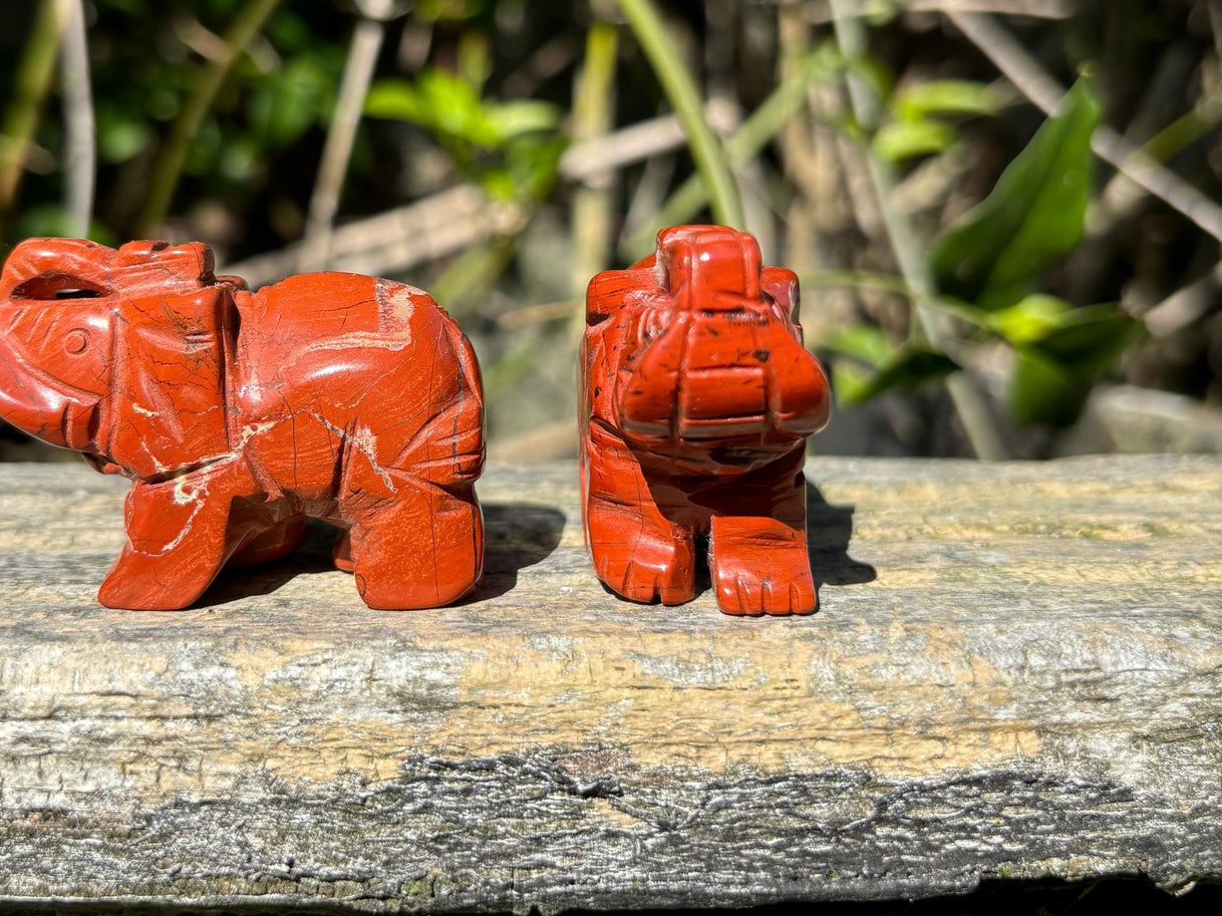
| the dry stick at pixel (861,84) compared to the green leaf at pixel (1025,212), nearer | green leaf |
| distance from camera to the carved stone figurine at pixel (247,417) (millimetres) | 168 |
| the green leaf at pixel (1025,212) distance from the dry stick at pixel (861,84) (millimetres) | 62 |
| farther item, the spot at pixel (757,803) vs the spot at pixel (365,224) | spot at pixel (365,224) |
